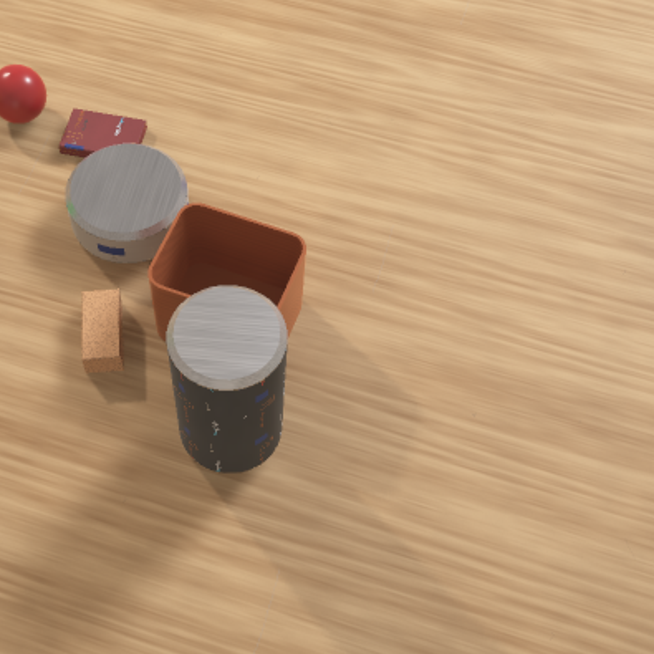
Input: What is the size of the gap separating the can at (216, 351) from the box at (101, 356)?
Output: 0.050 metres
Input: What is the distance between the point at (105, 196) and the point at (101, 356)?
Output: 0.119 metres
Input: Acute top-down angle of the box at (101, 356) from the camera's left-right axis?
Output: 83 degrees
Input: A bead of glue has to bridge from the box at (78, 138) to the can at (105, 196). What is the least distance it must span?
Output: 0.004 metres
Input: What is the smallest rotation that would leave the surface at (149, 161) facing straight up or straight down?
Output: 0 degrees
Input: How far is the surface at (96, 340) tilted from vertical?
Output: 90 degrees
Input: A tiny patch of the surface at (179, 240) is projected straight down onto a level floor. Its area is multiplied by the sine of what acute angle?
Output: 0 degrees
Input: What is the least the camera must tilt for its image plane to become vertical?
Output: 59 degrees
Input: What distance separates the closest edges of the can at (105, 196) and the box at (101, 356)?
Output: 0.030 metres
